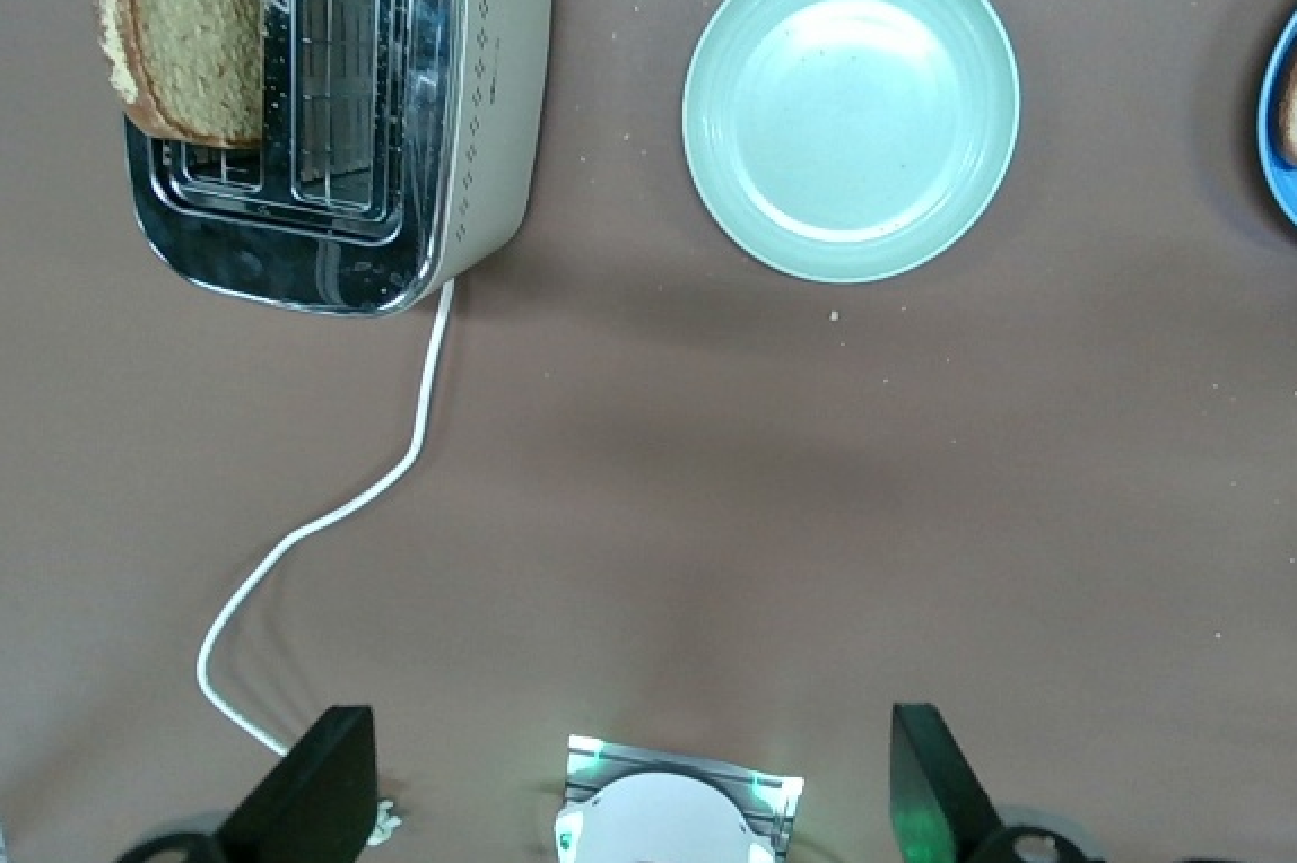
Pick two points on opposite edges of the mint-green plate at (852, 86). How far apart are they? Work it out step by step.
Physical span ≈ 19.8 cm
Edges: (683, 109), (1017, 109)
Apparent span = 1017 − 683 = 334 px
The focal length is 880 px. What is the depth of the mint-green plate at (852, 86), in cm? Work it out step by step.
Distance = focal length × physical span ÷ apparent span = 880 × 19.8 ÷ 334 = 52.2 cm
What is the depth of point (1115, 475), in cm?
60.7
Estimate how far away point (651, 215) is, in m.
0.572
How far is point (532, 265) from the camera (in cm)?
59.0
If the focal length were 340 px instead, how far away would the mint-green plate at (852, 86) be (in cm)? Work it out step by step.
Distance = focal length × physical span ÷ apparent span = 340 × 19.8 ÷ 334 = 20.2 cm
